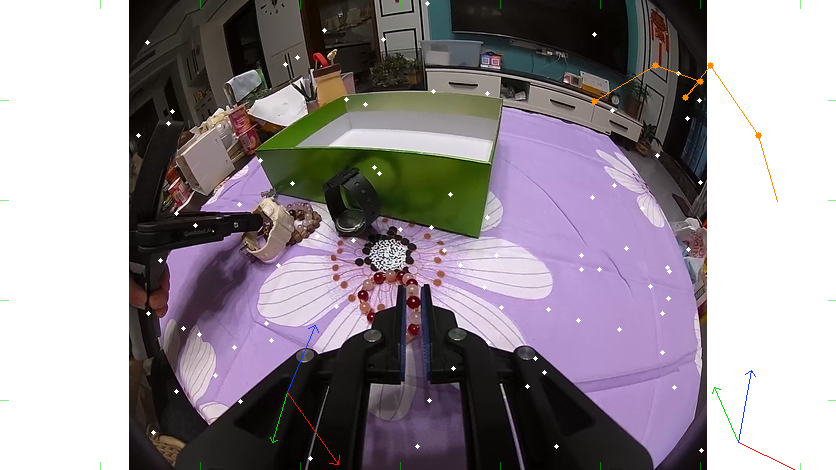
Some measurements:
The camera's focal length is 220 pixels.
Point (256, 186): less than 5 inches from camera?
no
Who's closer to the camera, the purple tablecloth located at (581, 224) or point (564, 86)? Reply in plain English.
Pretty sure it's the purple tablecloth located at (581, 224).
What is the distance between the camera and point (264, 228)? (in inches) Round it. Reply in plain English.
Point (264, 228) sits about 8 inches away.
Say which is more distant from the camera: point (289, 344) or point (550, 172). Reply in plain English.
The more distant is point (550, 172).
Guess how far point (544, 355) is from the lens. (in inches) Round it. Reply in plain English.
5 inches, roughly.
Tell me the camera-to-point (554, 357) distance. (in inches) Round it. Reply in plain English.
Looks like 5 inches.
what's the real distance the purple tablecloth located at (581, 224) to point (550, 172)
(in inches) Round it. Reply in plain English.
Around 4 inches.
